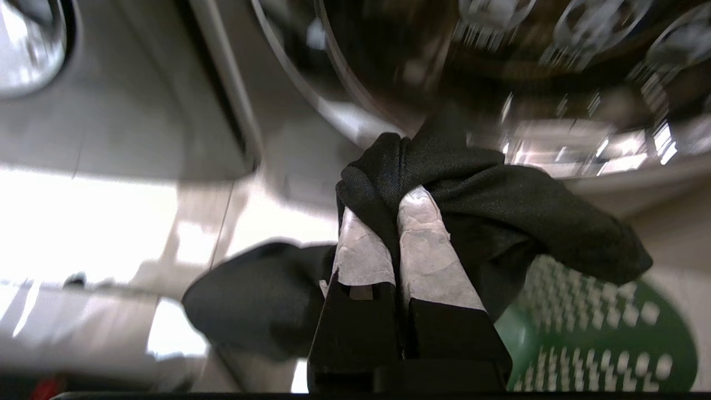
please estimate depth for the point at (x=32, y=142)
(A) 87.6 centimetres
(B) 61.1 centimetres
(C) 125.6 centimetres
(D) 42.6 centimetres
Answer: (B)
How far off is the point at (x=549, y=160) from the point at (x=60, y=269)?
(A) 170.7 centimetres
(B) 86.8 centimetres
(C) 44.2 centimetres
Answer: (B)
Who's closer to the camera, the point at (x=87, y=303) or the point at (x=549, y=160)?
(A) the point at (x=87, y=303)
(B) the point at (x=549, y=160)
Answer: (B)
Taking the point at (x=654, y=70) as the closer one, how much farther is the point at (x=148, y=273)?
(A) 85.9 centimetres
(B) 41.8 centimetres
(C) 176.7 centimetres
(D) 363.6 centimetres
Answer: (B)
